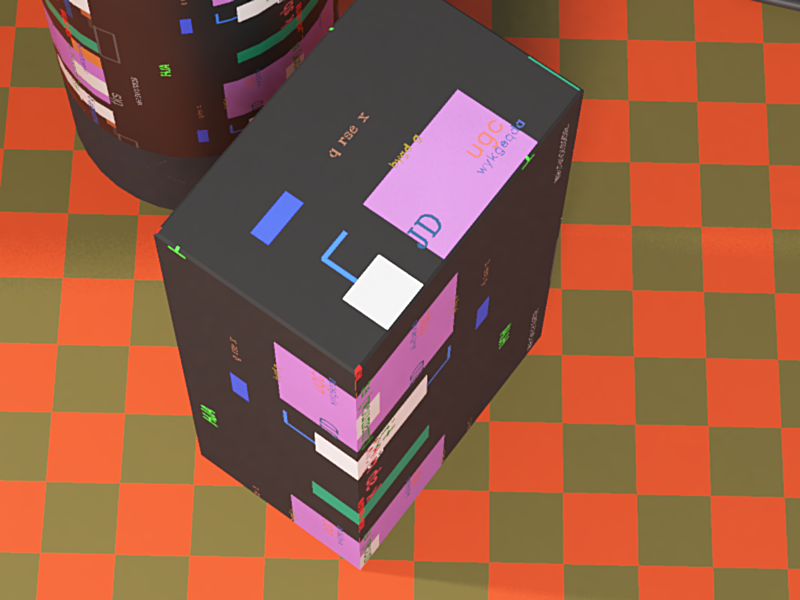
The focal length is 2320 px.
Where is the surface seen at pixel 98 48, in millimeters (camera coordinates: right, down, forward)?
(-85, -71, 653)

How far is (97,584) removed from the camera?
0.693 metres

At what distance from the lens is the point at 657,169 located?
748 millimetres

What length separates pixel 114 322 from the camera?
725 mm

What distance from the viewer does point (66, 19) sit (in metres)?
0.652

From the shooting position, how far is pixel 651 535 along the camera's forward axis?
700 mm

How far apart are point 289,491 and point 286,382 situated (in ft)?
0.311

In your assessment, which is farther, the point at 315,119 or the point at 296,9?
the point at 296,9

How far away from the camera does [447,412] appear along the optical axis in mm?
667

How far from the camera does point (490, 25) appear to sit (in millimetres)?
768

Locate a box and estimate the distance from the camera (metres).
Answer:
(370, 263), 0.554 metres

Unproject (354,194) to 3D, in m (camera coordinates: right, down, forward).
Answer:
(-0.011, -0.026, 0.561)

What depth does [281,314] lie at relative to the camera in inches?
21.60

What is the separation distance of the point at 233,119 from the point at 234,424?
9.4cm

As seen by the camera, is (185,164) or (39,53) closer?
(185,164)

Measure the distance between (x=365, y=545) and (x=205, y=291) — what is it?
139 mm

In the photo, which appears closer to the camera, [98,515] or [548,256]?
[548,256]

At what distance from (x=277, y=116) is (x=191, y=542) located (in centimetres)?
17.8
